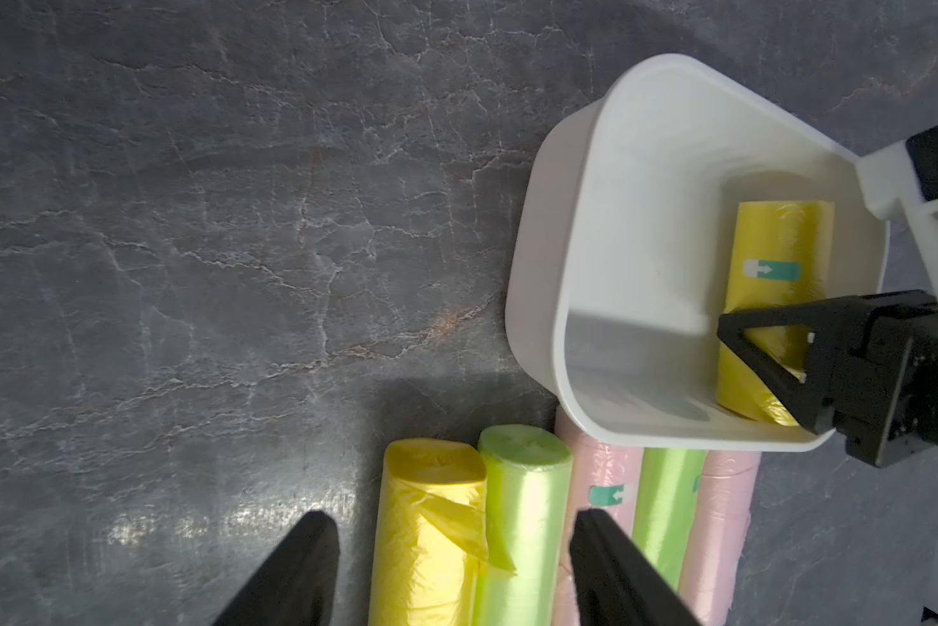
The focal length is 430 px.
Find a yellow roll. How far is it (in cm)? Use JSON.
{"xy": [431, 548], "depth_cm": 18.8}
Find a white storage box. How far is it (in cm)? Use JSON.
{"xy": [647, 166], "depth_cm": 26.0}
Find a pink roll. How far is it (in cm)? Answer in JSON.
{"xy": [728, 477], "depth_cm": 27.3}
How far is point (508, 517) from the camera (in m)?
0.21
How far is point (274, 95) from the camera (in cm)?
18.3
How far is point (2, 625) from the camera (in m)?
0.17
